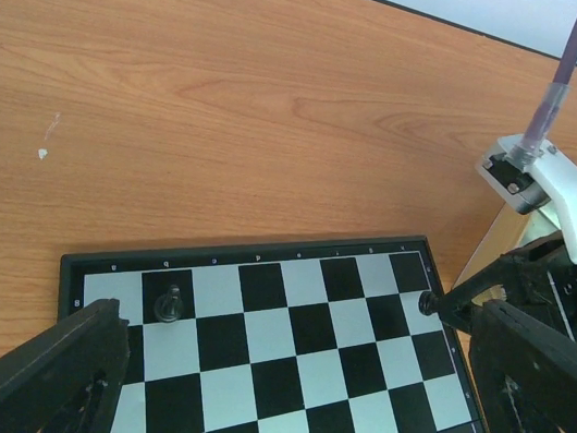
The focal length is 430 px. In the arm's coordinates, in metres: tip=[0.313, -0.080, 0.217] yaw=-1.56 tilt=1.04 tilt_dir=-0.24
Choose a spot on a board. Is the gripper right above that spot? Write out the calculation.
Board: pixel (295, 337)
Spot straight below the gripper: (175, 395)
Error right in the picture ≈ 0.073 m
Error up in the picture ≈ 0.037 m
Picture right, in the arm's axes = (cos(yaw), sin(yaw)) = (cos(-1.56), sin(-1.56)) = (0.011, -1.000)
Picture up, in the arm's axes = (-sin(yaw), cos(yaw)) = (1.000, 0.011)
Move = error right × picture right + error up × picture up = 0.073 × (0.011, -1.000) + 0.037 × (1.000, 0.011) = (0.038, -0.073) m
New position = tip + move = (0.313, -0.080) + (0.038, -0.073) = (0.351, -0.153) m
Length of the move = √(0.038² + (-0.073)²) = 0.082 m
Lined up (within 0.02 m)? 0.082 ≥ 0.02, so no
